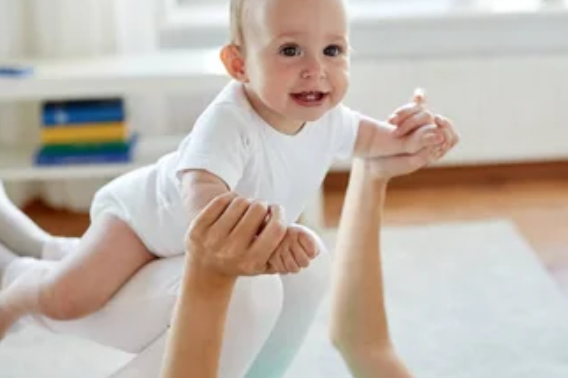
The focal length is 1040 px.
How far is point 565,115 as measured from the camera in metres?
3.47

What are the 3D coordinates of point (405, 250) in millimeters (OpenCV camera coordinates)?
(346, 175, 2944)

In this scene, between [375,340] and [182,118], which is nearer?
[375,340]

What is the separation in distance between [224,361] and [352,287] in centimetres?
26

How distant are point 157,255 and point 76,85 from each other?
1.55 metres

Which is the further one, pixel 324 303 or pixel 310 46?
pixel 324 303

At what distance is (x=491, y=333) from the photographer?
7.91 ft

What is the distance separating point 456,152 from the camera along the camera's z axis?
349 cm

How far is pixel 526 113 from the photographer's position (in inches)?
136

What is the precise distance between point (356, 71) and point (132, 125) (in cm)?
74

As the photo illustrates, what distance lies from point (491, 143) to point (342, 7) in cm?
227

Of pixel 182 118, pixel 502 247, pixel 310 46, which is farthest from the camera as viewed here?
pixel 182 118

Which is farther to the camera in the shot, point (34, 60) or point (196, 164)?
point (34, 60)

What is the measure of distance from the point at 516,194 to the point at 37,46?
5.33ft

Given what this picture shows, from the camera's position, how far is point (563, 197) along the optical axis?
11.1ft

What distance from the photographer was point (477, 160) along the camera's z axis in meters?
3.52

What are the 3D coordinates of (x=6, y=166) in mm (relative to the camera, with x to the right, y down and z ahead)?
(-811, -68, 3101)

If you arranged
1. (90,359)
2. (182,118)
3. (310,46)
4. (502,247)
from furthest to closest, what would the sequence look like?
(182,118)
(502,247)
(90,359)
(310,46)

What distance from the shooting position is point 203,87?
2931mm

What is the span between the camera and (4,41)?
3.27 meters

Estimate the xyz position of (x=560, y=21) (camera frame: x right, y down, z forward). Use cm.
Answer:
(93, -57, 345)

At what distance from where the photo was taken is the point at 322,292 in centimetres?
144

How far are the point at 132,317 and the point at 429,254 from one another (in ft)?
5.35
